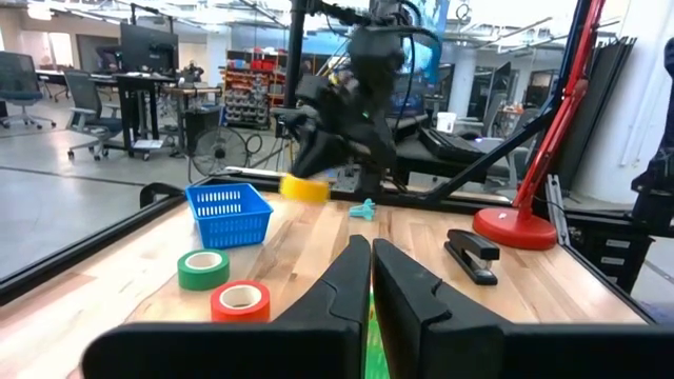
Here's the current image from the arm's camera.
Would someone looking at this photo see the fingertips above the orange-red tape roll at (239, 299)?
Yes.
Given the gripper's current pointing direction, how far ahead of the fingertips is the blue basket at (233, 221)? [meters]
It's 0.349 m.
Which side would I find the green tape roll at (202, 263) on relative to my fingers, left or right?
Pretty sure it's left.
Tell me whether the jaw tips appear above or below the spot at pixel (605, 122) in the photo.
In the photo, the jaw tips are below the spot at pixel (605, 122).
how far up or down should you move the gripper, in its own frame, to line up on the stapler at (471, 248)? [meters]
The TCP, moving up or down in gripper coordinates to center on the stapler at (471, 248), needs to go 0.182 m down.
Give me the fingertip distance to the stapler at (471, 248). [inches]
About 16.2 in.
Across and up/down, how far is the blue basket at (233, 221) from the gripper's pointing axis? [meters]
In the gripper frame, pointing the fingers straight at the blue basket at (233, 221) calls for a shift of 0.165 m left and 0.151 m down.
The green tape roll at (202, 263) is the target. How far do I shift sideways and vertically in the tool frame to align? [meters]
The gripper should go 0.186 m left and 0.178 m down.
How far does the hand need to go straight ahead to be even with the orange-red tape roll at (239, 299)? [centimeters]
Estimated 21.3 cm.
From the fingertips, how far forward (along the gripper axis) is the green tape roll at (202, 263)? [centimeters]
That'd be 27.9 cm.
